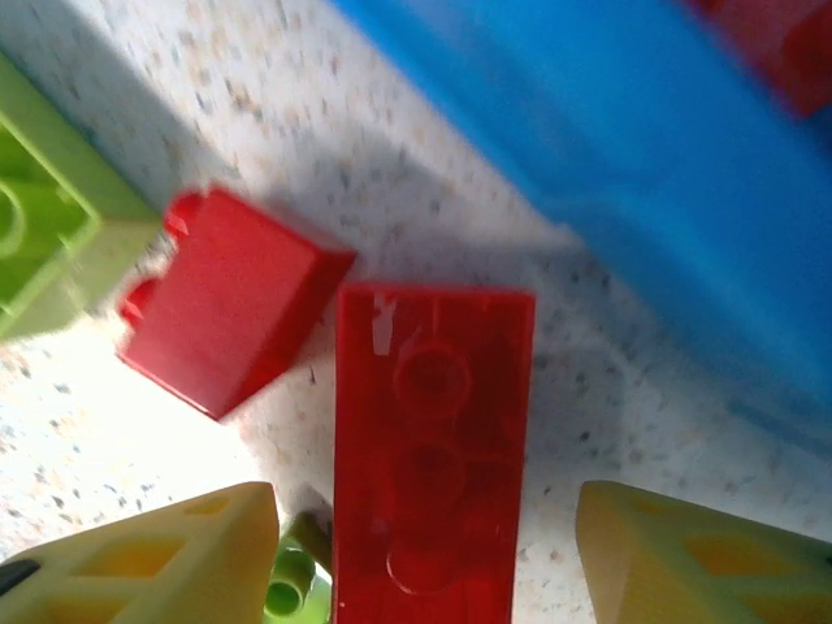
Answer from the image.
Laterally, the bright-blue plastic tray located at 614,111 lies away from the gripper tips by 16 mm right.
Pointing the fingers straight at the glossy red hollow-bottomed plastic brick located at 434,360 calls for a shift of 1 mm right and 29 mm up.
To point right at the stray green brick located at 76,226, I need to shift 60 mm left and 48 mm up.
Depth-wise, along the approach, the stray green brick located at 76,226 lies in front of the fingers by 16 mm.
For the fingers to point right at the bright-blue plastic tray located at 614,111, the wrist-cam view says move up.
